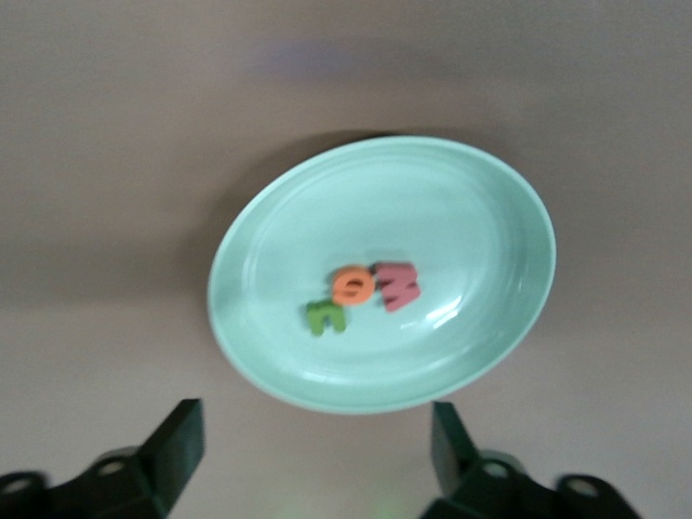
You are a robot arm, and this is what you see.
### Held at the same distance in front of a wrist camera, which would block more of the view, the blue plate at column 434, row 204 or the orange letter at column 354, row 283?
(A) the orange letter (B) the blue plate
B

### Someone mistakenly called the bigger of these two the smaller one. Which did they call smaller, the blue plate at column 434, row 204 or the orange letter?
(A) the blue plate (B) the orange letter
A

